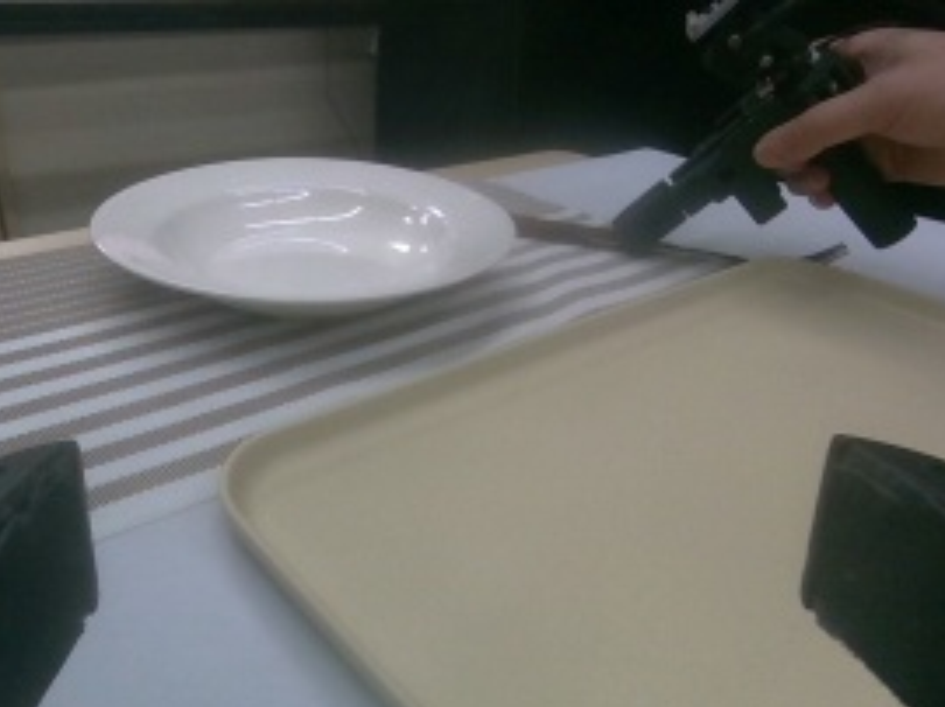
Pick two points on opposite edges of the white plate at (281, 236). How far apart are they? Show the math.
Actual size ≈ 20.4 cm
Opposite edges: (92, 236), (512, 236)
Size in the image = 512 - 92 = 420 px
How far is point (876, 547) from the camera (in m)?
0.076
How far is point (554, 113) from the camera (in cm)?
122.0
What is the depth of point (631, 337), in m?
0.359
